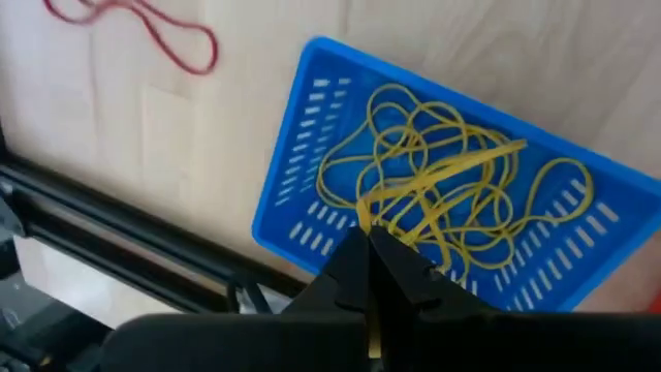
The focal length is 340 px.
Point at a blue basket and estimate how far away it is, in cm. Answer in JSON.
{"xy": [309, 223], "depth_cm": 20.7}
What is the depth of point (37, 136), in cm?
29.8
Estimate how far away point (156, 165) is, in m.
0.267
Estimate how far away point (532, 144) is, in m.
0.173
